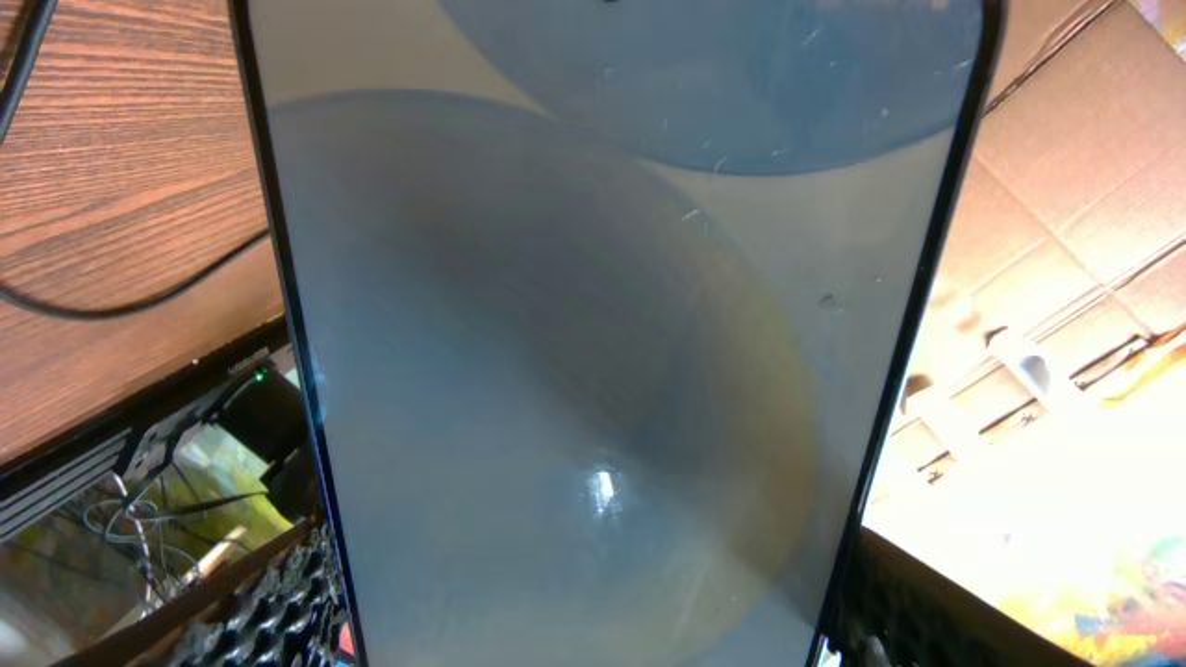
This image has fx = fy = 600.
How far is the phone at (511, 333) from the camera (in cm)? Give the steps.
Physical span ≈ 7.5 cm
Edge pixels: (291, 333), (914, 333)
Span in pixels = 914 - 291 = 623 px
Distance = focal length * physical span / span in pixels = 600 * 7.5 / 623 = 7.2 cm
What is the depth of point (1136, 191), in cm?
71.4
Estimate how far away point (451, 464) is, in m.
0.080
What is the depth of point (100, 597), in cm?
135.5
